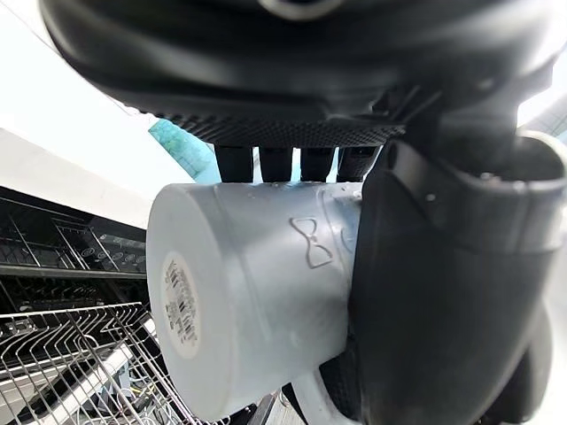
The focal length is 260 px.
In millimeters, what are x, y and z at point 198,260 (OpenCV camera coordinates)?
(-26, 10, 71)

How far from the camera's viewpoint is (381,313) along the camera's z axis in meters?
0.06

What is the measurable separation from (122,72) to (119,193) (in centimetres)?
26.2

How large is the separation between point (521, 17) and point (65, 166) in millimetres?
276

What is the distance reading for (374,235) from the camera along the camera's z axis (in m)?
0.06

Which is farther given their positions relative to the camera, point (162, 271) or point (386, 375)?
point (162, 271)

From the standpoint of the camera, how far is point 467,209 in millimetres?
47

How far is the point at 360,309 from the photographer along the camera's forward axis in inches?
2.62

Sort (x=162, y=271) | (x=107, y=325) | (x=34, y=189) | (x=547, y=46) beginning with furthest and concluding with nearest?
(x=107, y=325), (x=34, y=189), (x=162, y=271), (x=547, y=46)

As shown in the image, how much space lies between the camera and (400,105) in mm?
51

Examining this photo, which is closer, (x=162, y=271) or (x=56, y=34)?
(x=56, y=34)

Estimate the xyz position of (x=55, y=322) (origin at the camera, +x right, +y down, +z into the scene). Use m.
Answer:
(-0.377, 0.157, 0.406)

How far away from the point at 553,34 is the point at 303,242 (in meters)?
0.06

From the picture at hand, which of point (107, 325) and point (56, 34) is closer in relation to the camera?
point (56, 34)

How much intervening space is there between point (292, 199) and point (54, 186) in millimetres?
231

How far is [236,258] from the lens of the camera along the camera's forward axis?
0.07 meters

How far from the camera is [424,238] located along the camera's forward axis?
0.171 ft

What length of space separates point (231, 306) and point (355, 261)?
3.4 centimetres

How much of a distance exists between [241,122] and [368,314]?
0.06 m

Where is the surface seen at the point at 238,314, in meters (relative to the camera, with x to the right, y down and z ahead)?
(-0.014, 0.022, 0.062)

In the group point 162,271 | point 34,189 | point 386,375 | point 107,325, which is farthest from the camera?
point 107,325

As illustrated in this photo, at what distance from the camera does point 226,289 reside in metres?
0.06

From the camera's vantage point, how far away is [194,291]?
0.07 m
